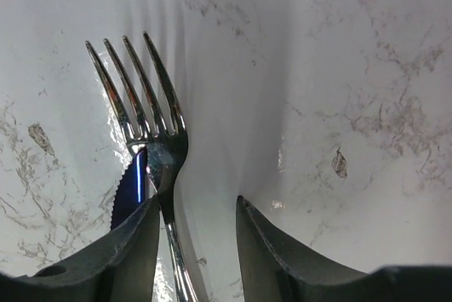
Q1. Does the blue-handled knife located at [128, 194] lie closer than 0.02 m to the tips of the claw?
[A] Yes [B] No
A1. B

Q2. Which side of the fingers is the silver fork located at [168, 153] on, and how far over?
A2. Left by 0.012 m

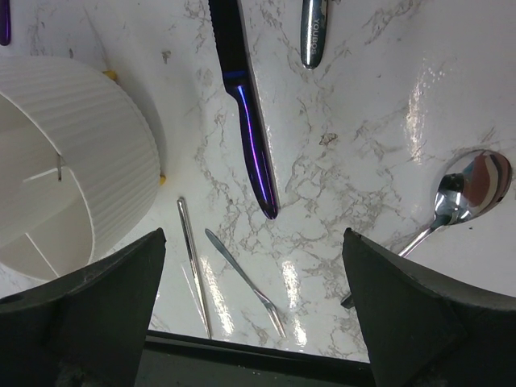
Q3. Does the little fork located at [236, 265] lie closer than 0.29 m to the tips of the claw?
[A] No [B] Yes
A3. B

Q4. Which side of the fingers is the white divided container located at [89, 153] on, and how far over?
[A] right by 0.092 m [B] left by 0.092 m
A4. B

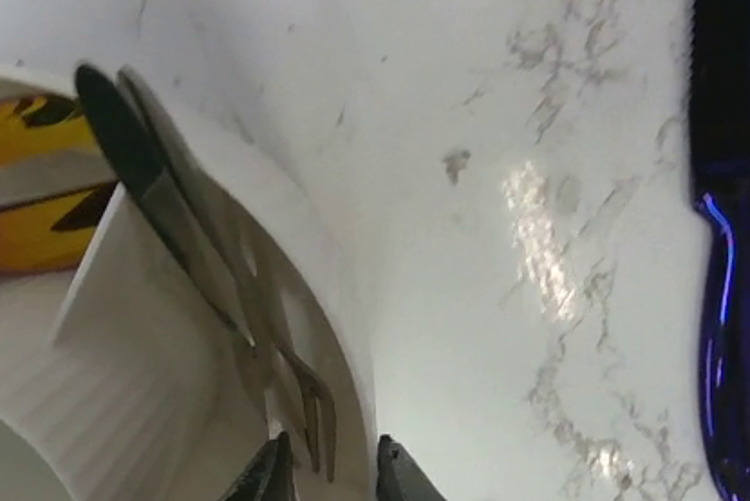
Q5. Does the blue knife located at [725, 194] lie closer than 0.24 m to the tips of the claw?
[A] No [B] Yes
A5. B

